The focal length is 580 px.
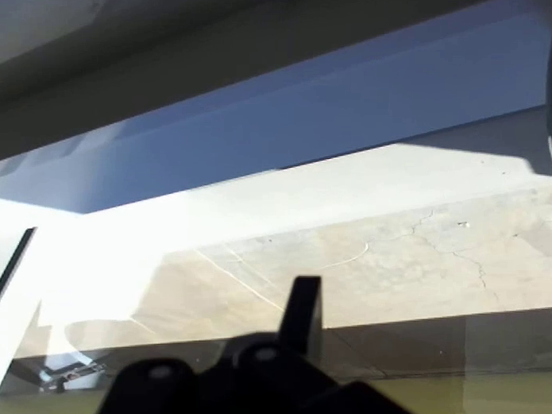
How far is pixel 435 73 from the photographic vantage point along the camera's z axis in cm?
41.6

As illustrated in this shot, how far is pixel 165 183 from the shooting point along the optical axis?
0.615 metres

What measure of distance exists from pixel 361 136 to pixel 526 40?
0.158 metres

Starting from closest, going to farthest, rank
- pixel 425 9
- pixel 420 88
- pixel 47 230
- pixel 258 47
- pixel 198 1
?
pixel 425 9 < pixel 420 88 < pixel 258 47 < pixel 198 1 < pixel 47 230

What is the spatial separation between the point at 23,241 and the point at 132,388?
2.753ft

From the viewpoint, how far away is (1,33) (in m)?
0.638

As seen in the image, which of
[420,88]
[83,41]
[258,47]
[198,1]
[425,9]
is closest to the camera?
[425,9]

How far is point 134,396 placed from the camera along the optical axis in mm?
104

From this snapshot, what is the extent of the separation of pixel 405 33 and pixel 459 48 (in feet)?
0.128

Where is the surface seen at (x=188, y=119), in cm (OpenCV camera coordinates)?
(-7.2, -7.4, 52.0)

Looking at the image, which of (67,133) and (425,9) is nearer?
(425,9)

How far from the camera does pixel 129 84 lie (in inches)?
22.73

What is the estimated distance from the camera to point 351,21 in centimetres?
43.2

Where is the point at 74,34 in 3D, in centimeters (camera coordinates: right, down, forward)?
(-19.2, -16.7, 61.6)

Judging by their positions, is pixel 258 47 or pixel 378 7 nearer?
pixel 378 7

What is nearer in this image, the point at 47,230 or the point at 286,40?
the point at 286,40

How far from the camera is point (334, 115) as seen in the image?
18.73 inches

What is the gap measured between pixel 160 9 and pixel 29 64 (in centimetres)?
18.5

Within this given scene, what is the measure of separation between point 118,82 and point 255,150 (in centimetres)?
15.7

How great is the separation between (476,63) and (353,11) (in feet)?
0.331

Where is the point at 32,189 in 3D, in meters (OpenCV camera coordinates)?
(-0.258, -0.017, 0.681)

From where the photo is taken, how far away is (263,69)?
460mm

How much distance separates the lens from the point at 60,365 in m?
1.514
